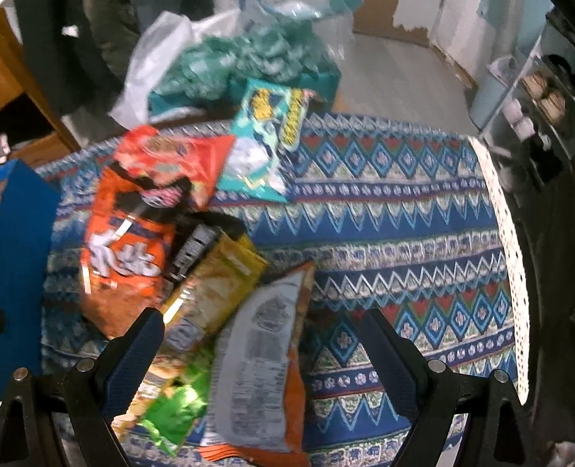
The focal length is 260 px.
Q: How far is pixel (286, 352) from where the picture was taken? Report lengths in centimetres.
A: 15.1 centimetres
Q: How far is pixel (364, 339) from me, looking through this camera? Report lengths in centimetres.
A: 10.2 centimetres
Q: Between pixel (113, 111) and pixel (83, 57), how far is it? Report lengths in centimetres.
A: 16.3 centimetres
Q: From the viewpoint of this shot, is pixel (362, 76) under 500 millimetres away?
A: no
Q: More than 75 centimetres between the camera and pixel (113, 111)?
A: no
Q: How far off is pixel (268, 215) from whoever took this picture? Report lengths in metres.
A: 0.286 metres
